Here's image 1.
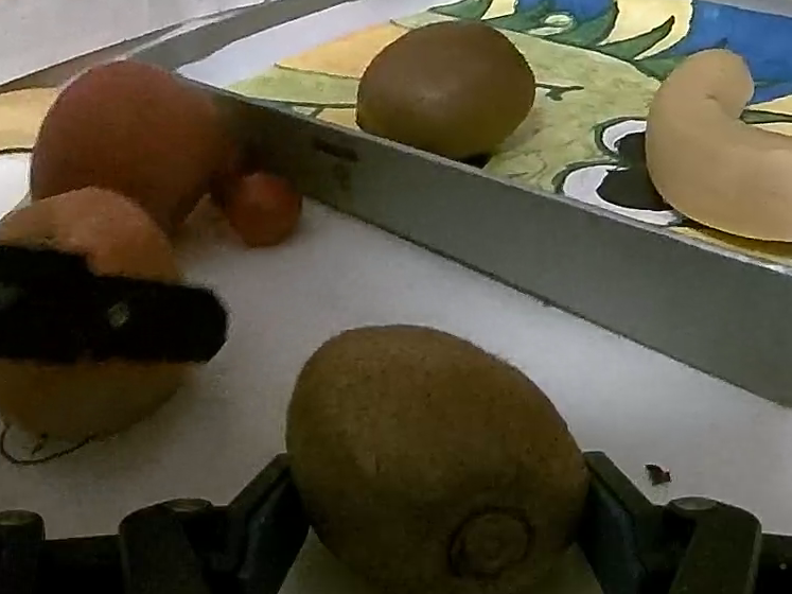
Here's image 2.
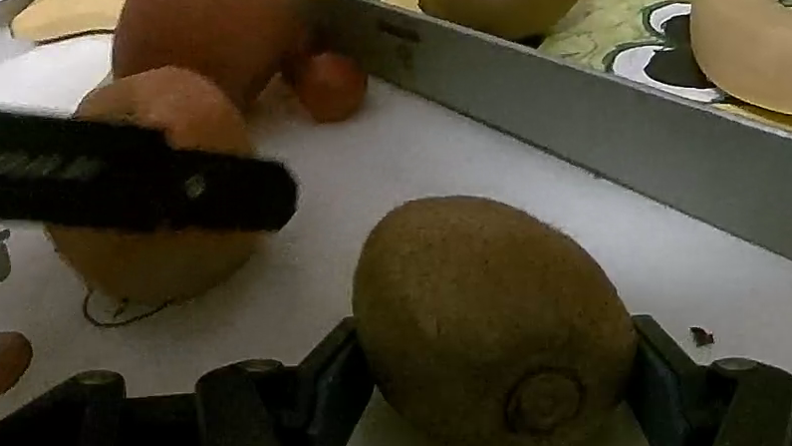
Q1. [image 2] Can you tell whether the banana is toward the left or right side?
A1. right

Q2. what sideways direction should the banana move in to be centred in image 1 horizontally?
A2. left

